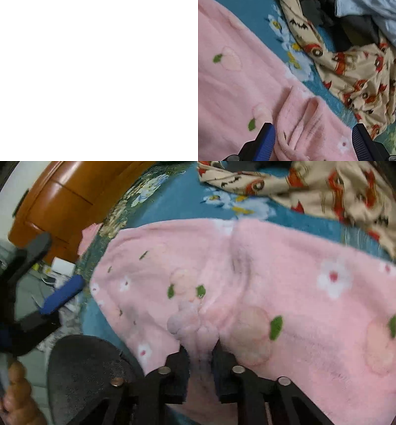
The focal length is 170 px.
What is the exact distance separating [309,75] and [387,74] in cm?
23.3

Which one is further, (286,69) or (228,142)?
(286,69)

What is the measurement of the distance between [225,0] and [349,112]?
1.262ft

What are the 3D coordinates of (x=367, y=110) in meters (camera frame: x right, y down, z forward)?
(0.196, 0.085, 0.447)

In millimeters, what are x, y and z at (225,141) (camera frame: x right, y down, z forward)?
(-85, 71, 179)

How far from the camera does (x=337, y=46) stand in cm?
46.4

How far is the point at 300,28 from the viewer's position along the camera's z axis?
14.75 inches

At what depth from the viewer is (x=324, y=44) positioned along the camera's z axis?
423 mm

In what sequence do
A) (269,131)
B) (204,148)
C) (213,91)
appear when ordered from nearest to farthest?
1. (269,131)
2. (204,148)
3. (213,91)

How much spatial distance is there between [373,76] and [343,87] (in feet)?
0.27

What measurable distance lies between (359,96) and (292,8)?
11.02 inches

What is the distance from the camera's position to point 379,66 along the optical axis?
39.7cm

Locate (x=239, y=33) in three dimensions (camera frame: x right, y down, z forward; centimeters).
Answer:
(-9.0, -7.2, 24.5)

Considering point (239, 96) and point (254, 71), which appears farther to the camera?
point (254, 71)

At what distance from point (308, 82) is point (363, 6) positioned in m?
0.27

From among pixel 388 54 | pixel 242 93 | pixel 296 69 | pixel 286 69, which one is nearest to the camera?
pixel 242 93

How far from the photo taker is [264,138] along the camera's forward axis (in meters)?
0.10

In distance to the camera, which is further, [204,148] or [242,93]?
[242,93]

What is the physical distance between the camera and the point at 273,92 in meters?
0.25

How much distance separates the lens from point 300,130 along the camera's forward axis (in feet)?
0.83

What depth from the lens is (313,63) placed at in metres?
0.39

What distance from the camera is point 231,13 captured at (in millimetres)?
234

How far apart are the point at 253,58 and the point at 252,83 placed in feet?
0.14
